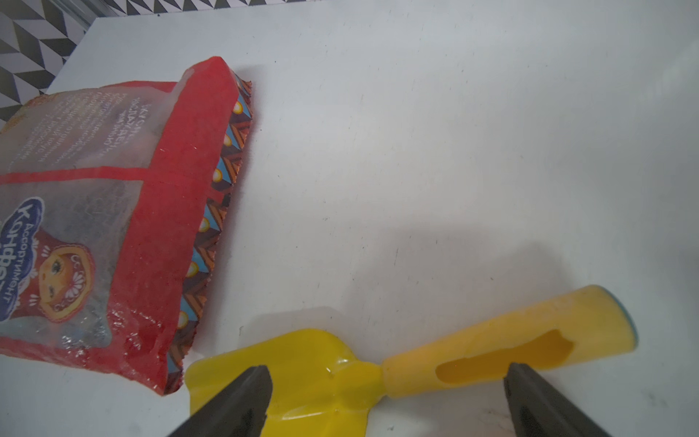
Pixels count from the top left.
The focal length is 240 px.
please estimate depth for the red snack bag @ (x=113, y=226)
Roughly is fine. Say it as you would aloud.
fourteen centimetres
please estimate depth for the surface at (x=139, y=283)
Roughly is fine. Say it as you would aloud.
thirteen centimetres
please estimate depth for the table @ (x=415, y=151)
Roughly is fine. Say it as you would aloud.
seventeen centimetres
